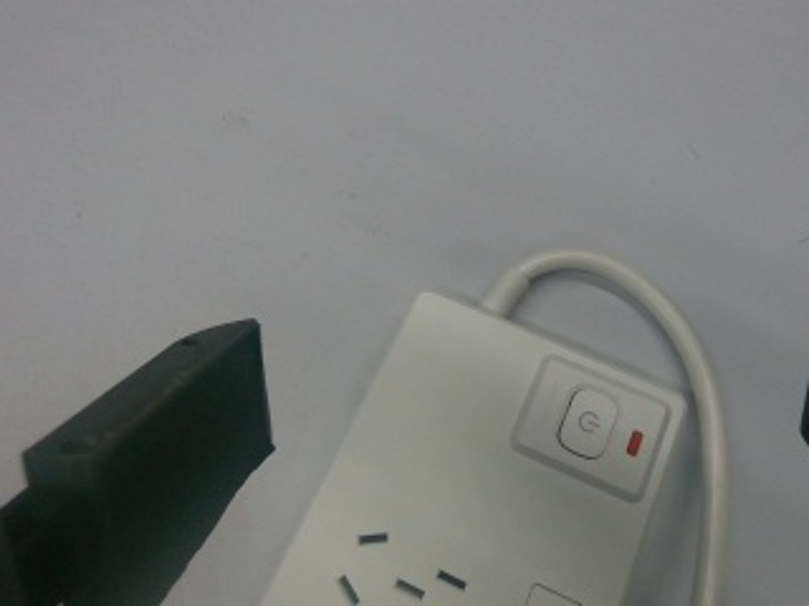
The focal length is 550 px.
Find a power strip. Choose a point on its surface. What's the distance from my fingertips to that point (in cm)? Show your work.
Where the fingertips would meet: at (525, 334), depth ≈ 11.2 cm
Power strip: at (484, 498), depth ≈ 14.8 cm
Forward = object depth − fingertip depth = 14.8 − 11.2 = 3.6 cm
Right of the fingertips ≈ -0.8 cm
Down from the fingertips ≈ 4.6 cm
Straight-line distance = √(forward² + right² + down²) = √(3.6² + (-0.8)² + 4.6²) = 5.9 cm
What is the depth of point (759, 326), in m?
0.186
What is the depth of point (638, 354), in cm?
18.3
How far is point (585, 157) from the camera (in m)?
0.208
